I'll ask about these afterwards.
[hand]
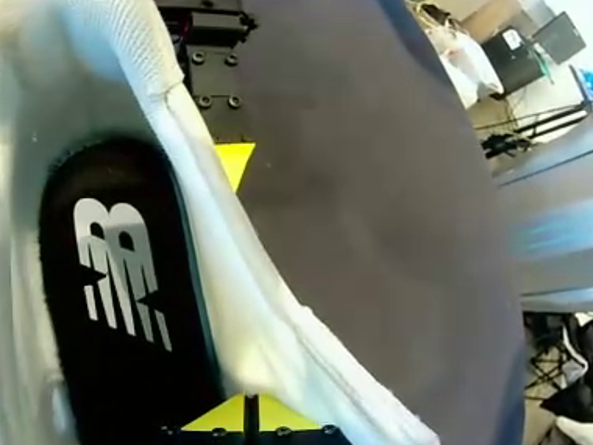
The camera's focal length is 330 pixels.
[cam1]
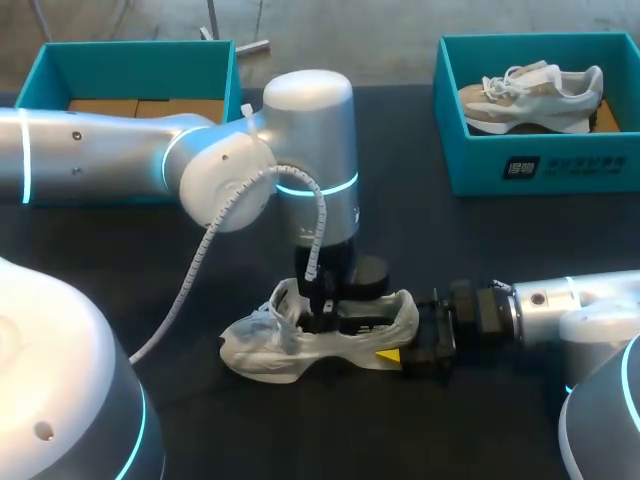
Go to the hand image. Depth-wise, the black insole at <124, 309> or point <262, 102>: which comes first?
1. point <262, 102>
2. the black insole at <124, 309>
2.

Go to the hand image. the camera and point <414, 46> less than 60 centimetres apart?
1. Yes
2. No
1.

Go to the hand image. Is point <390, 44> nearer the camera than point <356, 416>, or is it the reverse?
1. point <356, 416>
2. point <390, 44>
1.

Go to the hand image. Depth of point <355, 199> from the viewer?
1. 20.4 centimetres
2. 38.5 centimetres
1.

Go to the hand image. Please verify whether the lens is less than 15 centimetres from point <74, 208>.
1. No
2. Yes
2.

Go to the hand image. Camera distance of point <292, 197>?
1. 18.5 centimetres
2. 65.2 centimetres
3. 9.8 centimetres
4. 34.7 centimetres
1.

